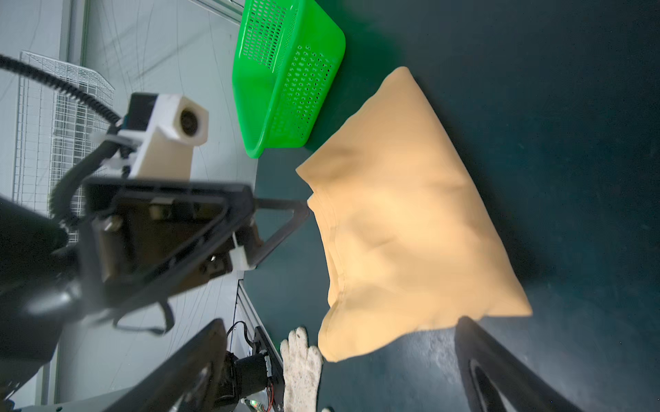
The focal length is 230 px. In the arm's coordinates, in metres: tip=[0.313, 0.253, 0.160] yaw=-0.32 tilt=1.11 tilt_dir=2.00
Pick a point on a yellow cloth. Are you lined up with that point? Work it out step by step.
Yellow cloth: at (420, 269)
Going straight down, the gripper lands at: (460, 303)
Gap right in the picture ≈ -0.032 m
Gap up in the picture ≈ 0.020 m
Picture right, in the arm's axes = (cos(yaw), sin(yaw)) = (cos(-0.32), sin(-0.32)) = (0.949, -0.315)
Picture up, in the arm's axes = (-sin(yaw), cos(yaw)) = (0.315, 0.949)
Move = gap right * picture right + gap up * picture up = -0.032 * (0.949, -0.315) + 0.020 * (0.315, 0.949) = (-0.024, 0.029) m
Goal = tip + move = (0.313, 0.253) + (-0.024, 0.029) = (0.289, 0.282) m
Distance to move = sqrt((-0.024)^2 + 0.029^2) = 0.038 m
Lined up (within 0.02 m)? 0.038 >= 0.02, so no
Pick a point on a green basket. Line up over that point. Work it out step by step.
Green basket: at (292, 42)
Going straight down, the gripper lands at: (460, 303)
Gap right in the picture ≈ -0.137 m
Gap up in the picture ≈ 0.276 m
Picture right, in the arm's axes = (cos(yaw), sin(yaw)) = (cos(-0.32), sin(-0.32)) = (0.949, -0.315)
Picture up, in the arm's axes = (-sin(yaw), cos(yaw)) = (0.315, 0.949)
Move = gap right * picture right + gap up * picture up = -0.137 * (0.949, -0.315) + 0.276 * (0.315, 0.949) = (-0.043, 0.305) m
Goal = tip + move = (0.313, 0.253) + (-0.043, 0.305) = (0.270, 0.558) m
Distance to move = sqrt((-0.043)^2 + 0.305^2) = 0.308 m
Lined up before the move (within 0.02 m)? 0.308 >= 0.02, so no
